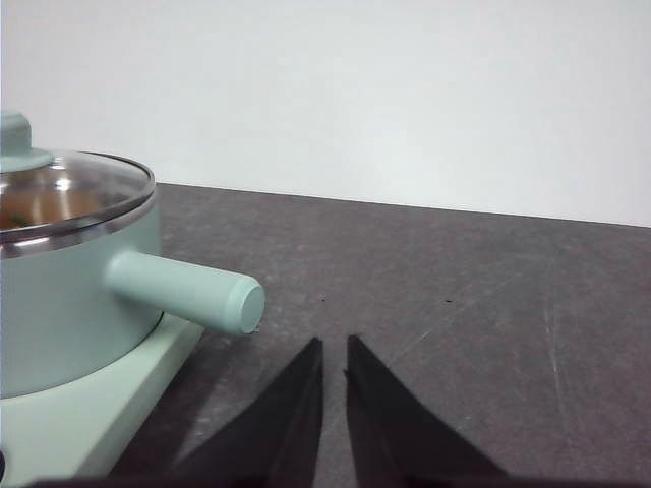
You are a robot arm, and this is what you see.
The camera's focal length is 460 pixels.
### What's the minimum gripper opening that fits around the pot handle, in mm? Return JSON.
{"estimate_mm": 28}

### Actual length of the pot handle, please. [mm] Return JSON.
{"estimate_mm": 87}

